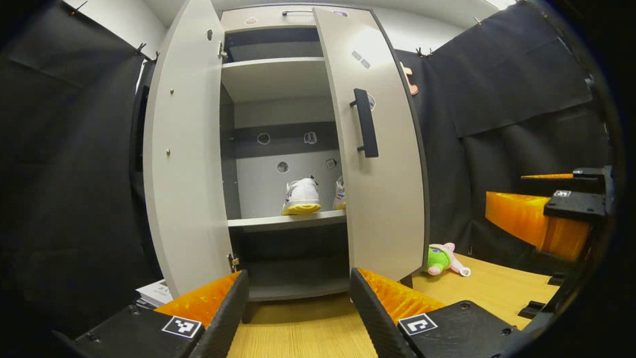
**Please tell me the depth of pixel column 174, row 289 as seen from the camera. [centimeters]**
Around 16.6 cm.

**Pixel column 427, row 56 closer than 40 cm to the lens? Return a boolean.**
False

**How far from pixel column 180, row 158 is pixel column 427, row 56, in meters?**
Around 1.556 m.

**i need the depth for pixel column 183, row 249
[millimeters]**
Around 208 mm.

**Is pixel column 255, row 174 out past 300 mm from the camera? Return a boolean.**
True

